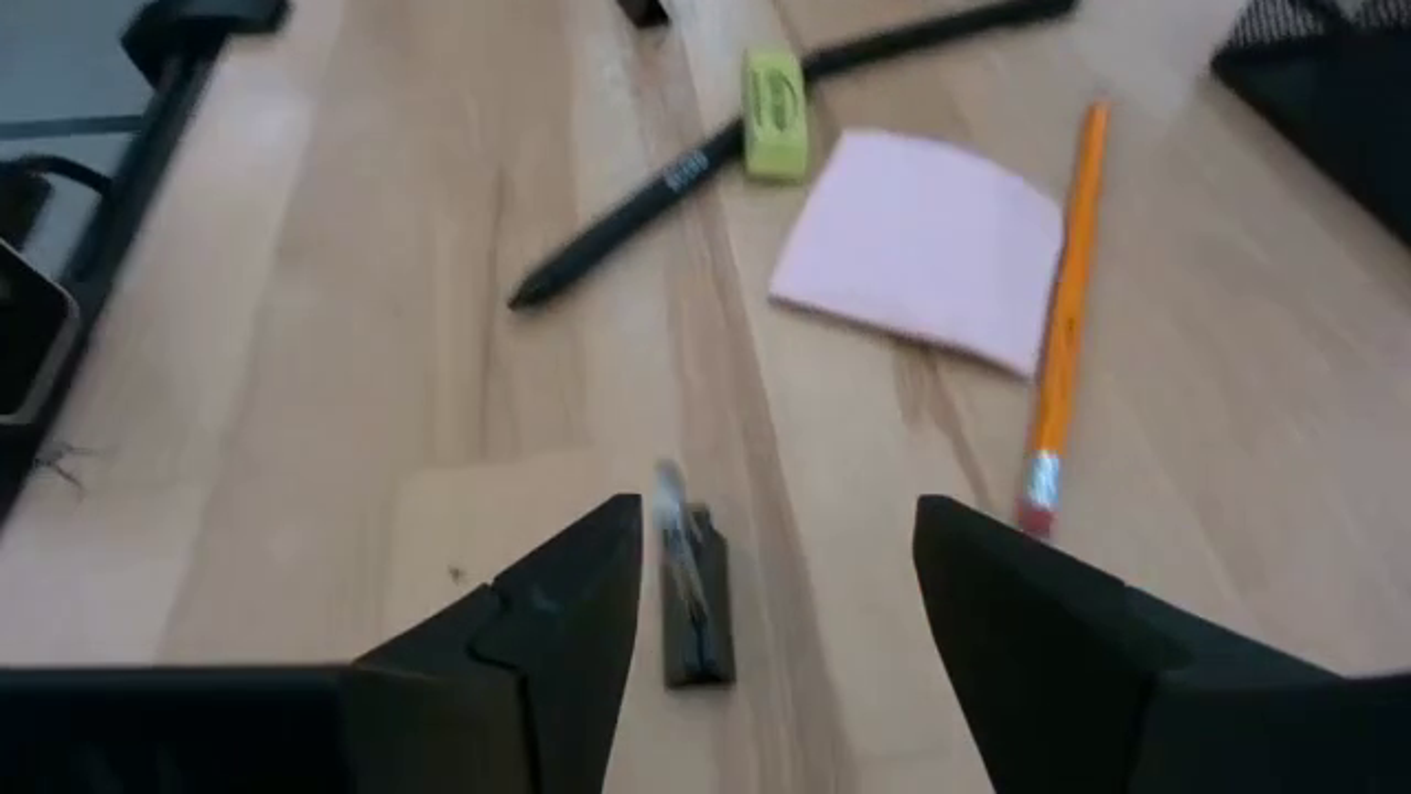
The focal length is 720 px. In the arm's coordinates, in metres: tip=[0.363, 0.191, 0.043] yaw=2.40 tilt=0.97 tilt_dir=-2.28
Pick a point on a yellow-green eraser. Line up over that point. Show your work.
Yellow-green eraser: at (777, 120)
Where the gripper would land: (770, 627)
Offset right in the picture ≈ 0.010 m
Offset up in the picture ≈ 0.161 m
Picture right, in the arm's axes = (cos(yaw), sin(yaw)) = (cos(2.40), sin(2.40)) = (-0.737, 0.675)
Picture up, in the arm's axes = (-sin(yaw), cos(yaw)) = (-0.675, -0.737)
Move = offset right × picture right + offset up × picture up = 0.010 × (-0.737, 0.675) + 0.161 × (-0.675, -0.737) = (-0.116, -0.112) m
Goal = tip + move = (0.363, 0.191) + (-0.116, -0.112) = (0.247, 0.079) m
Length of the move = √((-0.116)² + (-0.112)²) = 0.161 m
Lined up to begin with (within 0.02 m)? 0.161 ≥ 0.02, so no
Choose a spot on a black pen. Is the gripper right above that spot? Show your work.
Black pen: at (922, 34)
Where the gripper would land: (770, 627)
Offset right in the picture ≈ 0.070 m
Offset up in the picture ≈ 0.228 m
Picture right, in the arm's axes = (cos(yaw), sin(yaw)) = (cos(2.40), sin(2.40)) = (-0.737, 0.675)
Picture up, in the arm's axes = (-sin(yaw), cos(yaw)) = (-0.675, -0.737)
Move = offset right × picture right + offset up × picture up = 0.070 × (-0.737, 0.675) + 0.228 × (-0.675, -0.737) = (-0.205, -0.121) m
Goal = tip + move = (0.363, 0.191) + (-0.205, -0.121) = (0.158, 0.070) m
Length of the move = √((-0.205)² + (-0.121)²) = 0.238 m
Lined up (within 0.02 m)? 0.238 ≥ 0.02, so no
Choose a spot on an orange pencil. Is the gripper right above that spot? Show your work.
Orange pencil: at (1065, 316)
Where the gripper would land: (770, 627)
Offset right in the picture ≈ 0.086 m
Offset up in the picture ≈ 0.084 m
Picture right, in the arm's axes = (cos(yaw), sin(yaw)) = (cos(2.40), sin(2.40)) = (-0.737, 0.675)
Picture up, in the arm's axes = (-sin(yaw), cos(yaw)) = (-0.675, -0.737)
Move = offset right × picture right + offset up × picture up = 0.086 × (-0.737, 0.675) + 0.084 × (-0.675, -0.737) = (-0.120, -0.004) m
Goal = tip + move = (0.363, 0.191) + (-0.120, -0.004) = (0.243, 0.187) m
Length of the move = √((-0.120)² + (-0.004)²) = 0.120 m
Lined up (within 0.02 m)? 0.120 ≥ 0.02, so no
